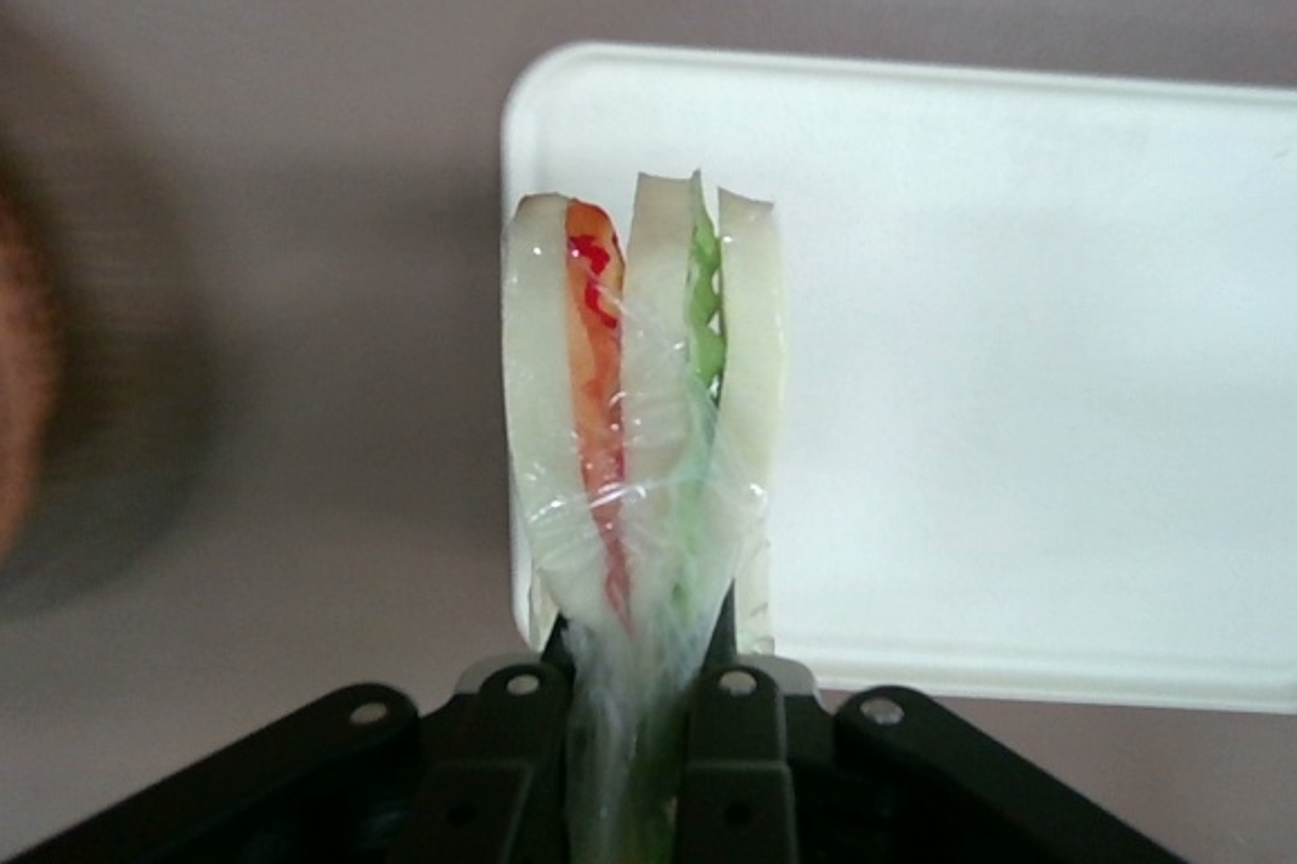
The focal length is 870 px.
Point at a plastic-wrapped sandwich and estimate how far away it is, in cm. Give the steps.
Position in the image: (641, 351)
Edges: (524, 522), (763, 515)
Size in the image = sqrt((763 - 524)^2 + (522 - 515)^2) = 239 px
Real size: about 3.9 cm
Depth = focal length * real size / size in the image = 870 * 3.9 / 239 = 14.2 cm
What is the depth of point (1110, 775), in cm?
40.9
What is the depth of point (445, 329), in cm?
34.4
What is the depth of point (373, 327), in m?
0.34
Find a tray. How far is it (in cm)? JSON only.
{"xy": [1108, 423], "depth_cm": 34.9}
